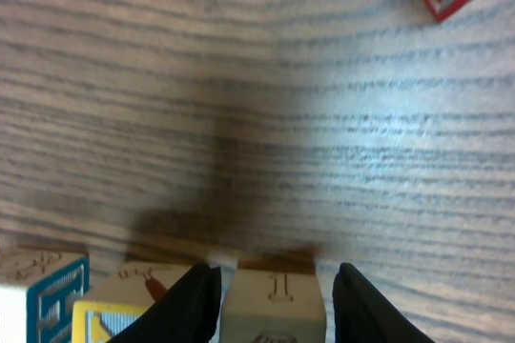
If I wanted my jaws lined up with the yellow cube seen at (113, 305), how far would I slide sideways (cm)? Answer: It's 4.3 centimetres to the left.
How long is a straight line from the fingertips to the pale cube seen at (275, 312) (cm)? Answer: approx 1.1 centimetres
